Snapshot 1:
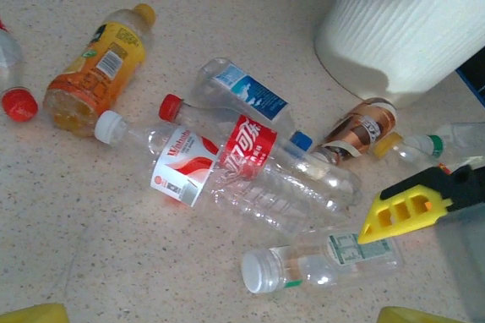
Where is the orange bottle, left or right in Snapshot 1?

Left

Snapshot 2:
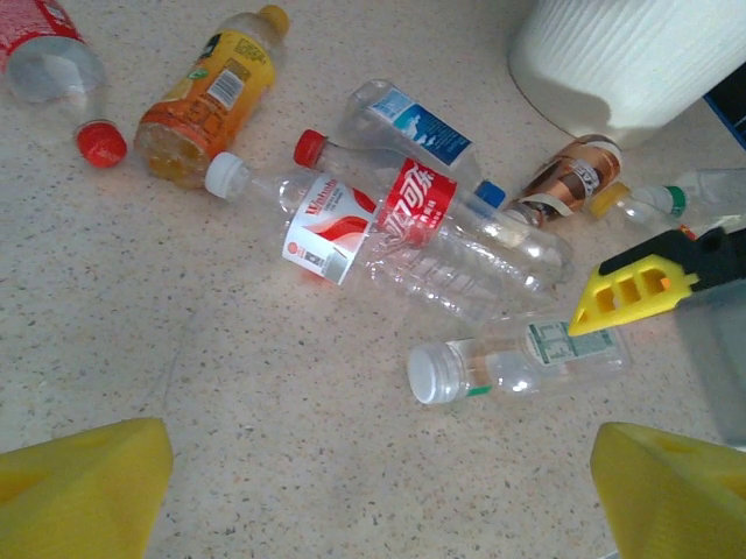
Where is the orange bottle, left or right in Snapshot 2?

Left

